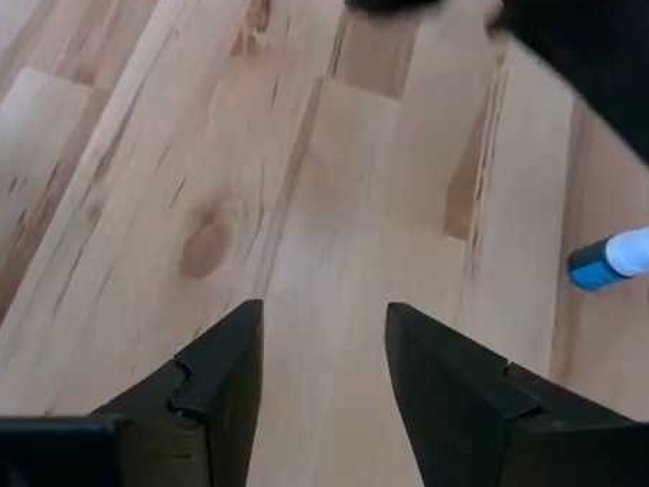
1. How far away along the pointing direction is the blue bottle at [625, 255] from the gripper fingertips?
3.0 in
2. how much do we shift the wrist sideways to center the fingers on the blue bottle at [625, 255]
right by 4.8 in
